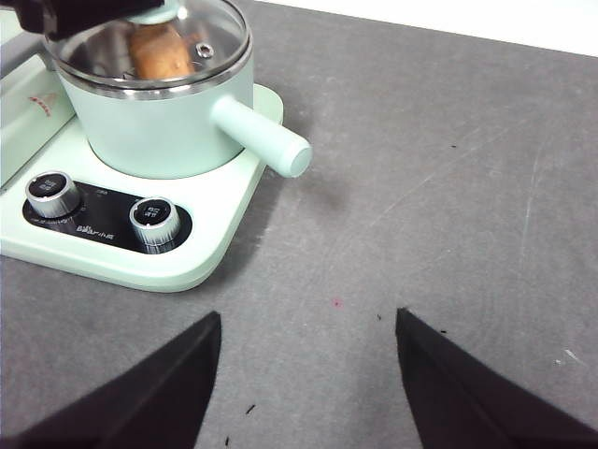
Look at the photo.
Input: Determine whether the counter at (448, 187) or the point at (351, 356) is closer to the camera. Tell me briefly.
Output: The closer one is the point at (351, 356).
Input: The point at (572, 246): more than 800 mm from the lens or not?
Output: no
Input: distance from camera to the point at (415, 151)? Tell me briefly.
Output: 493 mm, roughly.
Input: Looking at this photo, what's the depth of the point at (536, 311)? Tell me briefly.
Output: Approximately 366 mm.
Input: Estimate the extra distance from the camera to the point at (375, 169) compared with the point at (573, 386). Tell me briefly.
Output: 142 mm behind.
